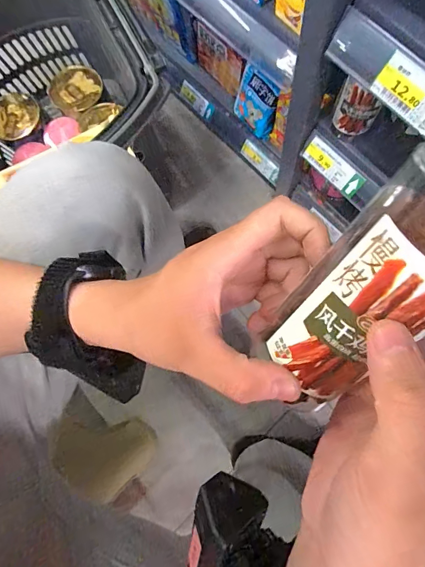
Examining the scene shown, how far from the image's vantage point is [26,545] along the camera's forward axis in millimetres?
378

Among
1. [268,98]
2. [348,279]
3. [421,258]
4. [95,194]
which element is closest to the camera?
[421,258]

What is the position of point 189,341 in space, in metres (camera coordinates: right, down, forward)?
(-0.010, 0.028, 0.198)

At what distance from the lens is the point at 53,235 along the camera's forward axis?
31.9 centimetres

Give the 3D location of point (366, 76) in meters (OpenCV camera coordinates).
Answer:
(0.153, -0.206, 0.324)

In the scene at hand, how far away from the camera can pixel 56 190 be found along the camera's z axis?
30.4cm

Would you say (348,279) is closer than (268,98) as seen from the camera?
Yes

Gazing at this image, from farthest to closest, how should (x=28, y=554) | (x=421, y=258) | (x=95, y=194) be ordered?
(x=28, y=554)
(x=95, y=194)
(x=421, y=258)

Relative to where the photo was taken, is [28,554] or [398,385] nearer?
[398,385]

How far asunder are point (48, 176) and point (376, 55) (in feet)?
1.023

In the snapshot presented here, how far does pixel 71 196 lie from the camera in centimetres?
30.8

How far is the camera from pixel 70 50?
2.442 ft

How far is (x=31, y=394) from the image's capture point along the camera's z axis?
37.9cm

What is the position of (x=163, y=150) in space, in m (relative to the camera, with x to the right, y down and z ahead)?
(-0.109, -0.317, 0.831)

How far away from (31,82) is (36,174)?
63.7 centimetres

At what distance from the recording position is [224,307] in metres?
0.255

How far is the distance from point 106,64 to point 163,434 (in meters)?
0.786

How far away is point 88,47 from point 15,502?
2.566 ft

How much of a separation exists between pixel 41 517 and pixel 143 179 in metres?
0.325

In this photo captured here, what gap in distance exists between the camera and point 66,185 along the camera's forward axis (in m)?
0.305

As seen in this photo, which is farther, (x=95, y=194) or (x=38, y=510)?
(x=38, y=510)

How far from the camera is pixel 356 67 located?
31.9cm

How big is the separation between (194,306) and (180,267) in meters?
0.025
